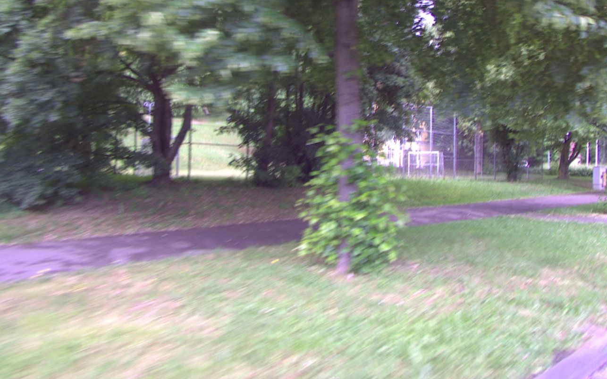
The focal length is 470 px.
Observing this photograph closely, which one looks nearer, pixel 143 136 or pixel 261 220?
pixel 261 220

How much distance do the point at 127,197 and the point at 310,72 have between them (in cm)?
586

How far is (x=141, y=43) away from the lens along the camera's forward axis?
450cm

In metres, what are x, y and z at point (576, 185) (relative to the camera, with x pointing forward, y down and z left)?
(27.52, -0.21, -15.99)

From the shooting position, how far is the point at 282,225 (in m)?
10.9

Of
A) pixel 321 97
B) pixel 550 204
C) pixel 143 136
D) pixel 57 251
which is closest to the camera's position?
pixel 57 251

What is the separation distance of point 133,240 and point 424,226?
5.86m

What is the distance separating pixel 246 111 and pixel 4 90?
9708 mm

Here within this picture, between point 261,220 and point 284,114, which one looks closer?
point 261,220

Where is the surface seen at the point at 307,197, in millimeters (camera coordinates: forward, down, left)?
(6351, 103, -62)

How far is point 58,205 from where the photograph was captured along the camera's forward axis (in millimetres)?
10876

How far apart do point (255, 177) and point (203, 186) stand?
2.13m

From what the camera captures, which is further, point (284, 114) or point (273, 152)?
point (284, 114)

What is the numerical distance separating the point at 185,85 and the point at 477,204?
47.3 feet

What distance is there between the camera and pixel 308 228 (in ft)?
21.5

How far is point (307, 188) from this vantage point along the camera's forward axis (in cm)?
638

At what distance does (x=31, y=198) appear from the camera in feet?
33.2

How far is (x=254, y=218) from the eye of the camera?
1187 centimetres

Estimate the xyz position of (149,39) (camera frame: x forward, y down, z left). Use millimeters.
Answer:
(4433, -1389, 1473)

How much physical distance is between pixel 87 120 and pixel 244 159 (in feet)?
17.1

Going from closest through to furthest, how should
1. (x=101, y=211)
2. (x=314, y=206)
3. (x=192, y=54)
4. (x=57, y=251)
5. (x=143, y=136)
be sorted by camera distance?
(x=192, y=54) → (x=314, y=206) → (x=57, y=251) → (x=101, y=211) → (x=143, y=136)

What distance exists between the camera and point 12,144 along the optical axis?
10.6 m

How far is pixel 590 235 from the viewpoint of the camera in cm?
920
